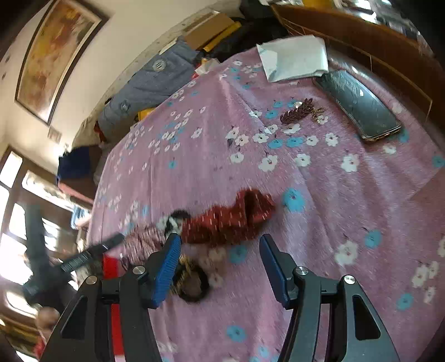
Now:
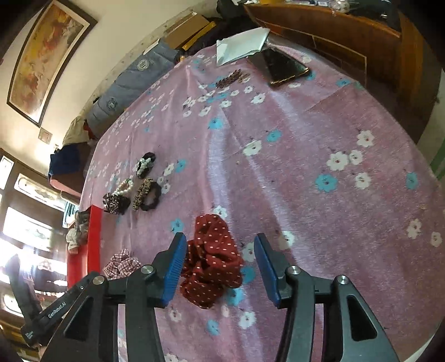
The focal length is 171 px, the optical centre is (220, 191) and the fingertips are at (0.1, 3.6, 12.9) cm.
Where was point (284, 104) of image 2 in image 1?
[383, 183]
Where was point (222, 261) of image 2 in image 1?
out of view
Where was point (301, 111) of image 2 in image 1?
[401, 200]
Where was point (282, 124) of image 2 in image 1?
[385, 223]
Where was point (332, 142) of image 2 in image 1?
[421, 252]
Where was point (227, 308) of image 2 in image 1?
out of view
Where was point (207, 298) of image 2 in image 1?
out of view
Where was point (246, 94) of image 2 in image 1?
[331, 148]
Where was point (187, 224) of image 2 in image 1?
[251, 336]
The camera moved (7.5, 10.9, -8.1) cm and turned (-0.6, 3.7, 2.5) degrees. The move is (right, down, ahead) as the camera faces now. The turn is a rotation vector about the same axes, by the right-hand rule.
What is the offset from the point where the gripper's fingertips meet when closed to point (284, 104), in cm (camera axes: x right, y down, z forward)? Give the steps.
Match in image 1: (383, 183)
Lens distortion: too large to triangulate
Depth by eye ≈ 21.0 cm
Right of the camera ≈ 9.3 cm
Down from the camera ≈ -12.6 cm
Offset = (right, down, depth) - fingertips = (9.3, -12.6, 21.0) - (0.1, 3.6, 12.9) = (9.2, -16.2, 8.1) cm
Between the fingers? no
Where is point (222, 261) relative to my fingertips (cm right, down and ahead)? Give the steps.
Match in image 1: out of view, so can't triangulate
Depth by eye ≈ 12.7 cm
Right of the camera ≈ 0.2 cm
Down from the camera ≈ 5.5 cm
Offset = (right, down, depth) - fingertips = (0.2, 5.5, 12.7) - (0.1, 3.6, 12.9) = (0.1, 1.9, -0.2) cm
Between the fingers? maybe
